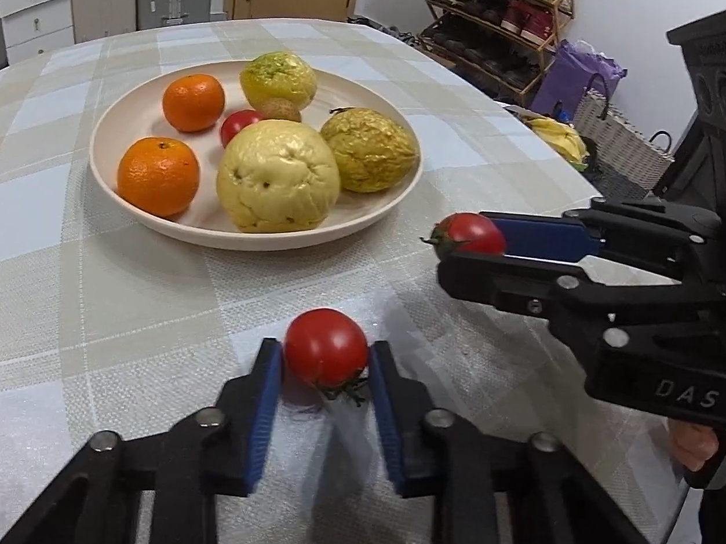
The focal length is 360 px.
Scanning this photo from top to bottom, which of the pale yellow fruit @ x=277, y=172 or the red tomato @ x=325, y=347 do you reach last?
the red tomato
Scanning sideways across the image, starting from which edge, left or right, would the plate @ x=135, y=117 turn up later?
right
